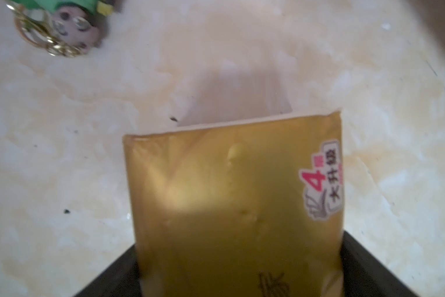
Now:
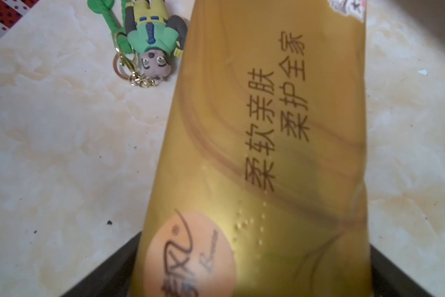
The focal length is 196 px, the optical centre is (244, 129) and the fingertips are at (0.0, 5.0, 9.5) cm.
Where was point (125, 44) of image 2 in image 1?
out of view
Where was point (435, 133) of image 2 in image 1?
[387, 92]
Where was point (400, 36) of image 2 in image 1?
out of view
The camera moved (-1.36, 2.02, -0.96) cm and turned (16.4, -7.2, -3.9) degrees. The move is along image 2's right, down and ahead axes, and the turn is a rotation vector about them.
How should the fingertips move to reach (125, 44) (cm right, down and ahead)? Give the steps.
Match in image 1: out of view, so can't triangulate
Depth by eye ≈ 15.6 cm
Right of the camera ≈ -9.5 cm
Down from the camera ≈ -6.3 cm
From the fingertips = (right, down, depth) - fingertips = (-9.5, -6.3, 15.6) - (0.0, 5.0, 9.5) = (-9.5, -11.3, 6.1) cm
Between the fingers? no
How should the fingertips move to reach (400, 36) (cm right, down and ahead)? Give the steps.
Match in image 1: out of view, so can't triangulate
Depth by eye ≈ 16.1 cm
Right of the camera ≈ 12.8 cm
Down from the camera ≈ -7.2 cm
From the fingertips = (right, down, depth) - fingertips = (12.8, -7.2, 16.1) - (0.0, 5.0, 9.5) = (12.8, -12.2, 6.6) cm
Between the fingers? no
